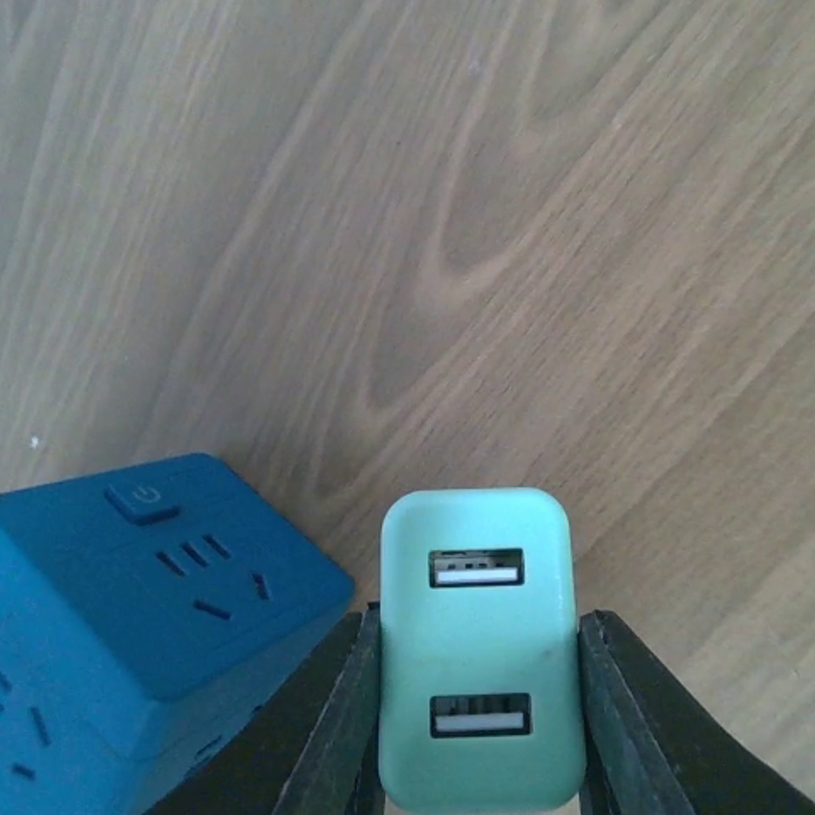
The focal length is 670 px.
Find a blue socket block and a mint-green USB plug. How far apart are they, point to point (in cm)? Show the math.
Blue socket block: pixel (136, 603), depth ≈ 12.7 cm
Mint-green USB plug: pixel (479, 686), depth ≈ 8.1 cm
Offset in the image plane ≈ 6.6 cm
Depth offset = 12.7 − 8.1 = 4.6 cm
Distance = √(offset in the image plane² + depth offset²) = √(6.6² + 4.6²) = 8.0 cm
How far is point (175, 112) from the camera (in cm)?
17.2
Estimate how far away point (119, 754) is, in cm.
11.6
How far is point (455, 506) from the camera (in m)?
0.089
